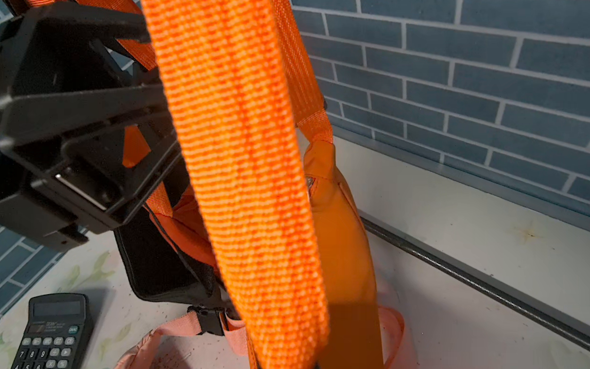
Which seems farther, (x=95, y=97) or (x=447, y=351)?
(x=447, y=351)

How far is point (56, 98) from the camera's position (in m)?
0.11

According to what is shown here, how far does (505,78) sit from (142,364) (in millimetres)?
544

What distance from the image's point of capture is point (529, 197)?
46.5 cm

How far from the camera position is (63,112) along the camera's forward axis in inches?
4.23

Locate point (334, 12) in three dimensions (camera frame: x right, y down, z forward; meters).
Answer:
(0.056, -0.230, 0.444)

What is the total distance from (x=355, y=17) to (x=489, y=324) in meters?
0.39

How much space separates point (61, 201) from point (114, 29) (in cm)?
7.3

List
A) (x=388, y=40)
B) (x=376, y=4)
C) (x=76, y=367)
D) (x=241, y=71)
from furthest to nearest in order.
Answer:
(x=76, y=367), (x=388, y=40), (x=376, y=4), (x=241, y=71)

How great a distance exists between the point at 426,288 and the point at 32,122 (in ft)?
1.42

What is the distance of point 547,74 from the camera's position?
0.34 meters

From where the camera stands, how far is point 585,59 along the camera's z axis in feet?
1.02

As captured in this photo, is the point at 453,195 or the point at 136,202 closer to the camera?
the point at 136,202

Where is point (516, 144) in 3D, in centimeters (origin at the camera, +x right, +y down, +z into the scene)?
(28.8, -5.0, 42.8)

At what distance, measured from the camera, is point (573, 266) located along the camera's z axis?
0.40m

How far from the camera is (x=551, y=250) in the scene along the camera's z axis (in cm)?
41.5

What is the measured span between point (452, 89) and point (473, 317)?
262mm

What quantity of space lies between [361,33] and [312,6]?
8.5cm

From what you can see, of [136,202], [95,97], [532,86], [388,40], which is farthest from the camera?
[388,40]

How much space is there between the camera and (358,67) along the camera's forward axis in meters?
0.49

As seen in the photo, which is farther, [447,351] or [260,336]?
[447,351]

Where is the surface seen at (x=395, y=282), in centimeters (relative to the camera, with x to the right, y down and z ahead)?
(13.0, 11.9, 43.7)

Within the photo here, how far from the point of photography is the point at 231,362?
42.9cm
